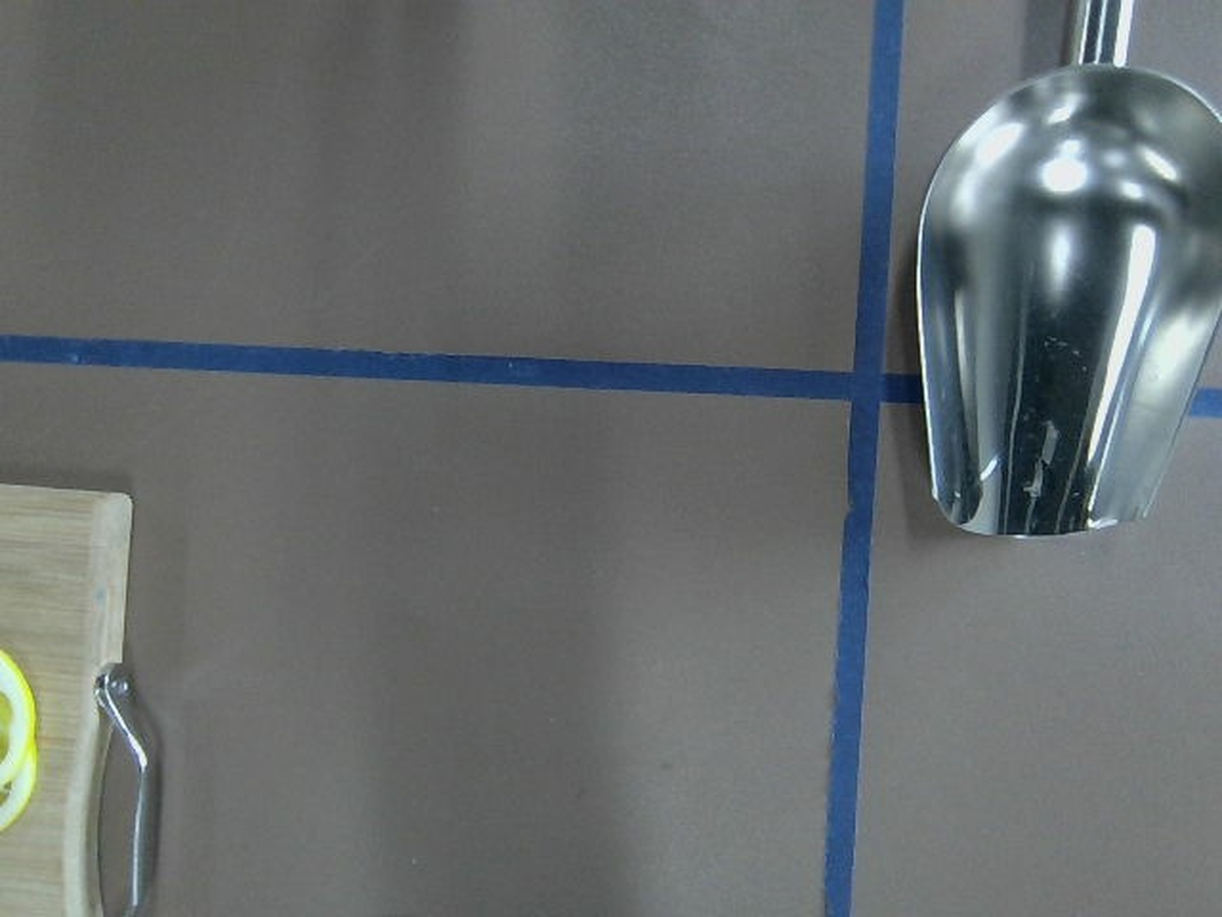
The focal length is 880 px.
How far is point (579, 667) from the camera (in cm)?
31.6
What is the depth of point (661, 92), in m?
0.312
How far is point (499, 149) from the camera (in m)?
0.315
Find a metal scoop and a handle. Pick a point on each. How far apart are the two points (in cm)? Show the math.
Metal scoop: at (1072, 253), depth ≈ 27.4 cm
Handle: at (1096, 42), depth ≈ 26.7 cm
Gap in the image plane ≈ 6.2 cm
Depth gap = 27.4 − 26.7 = 0.7 cm
Straight-line distance = √(gap in the image plane² + depth gap²) = √(6.2² + 0.7²) = 6.2 cm
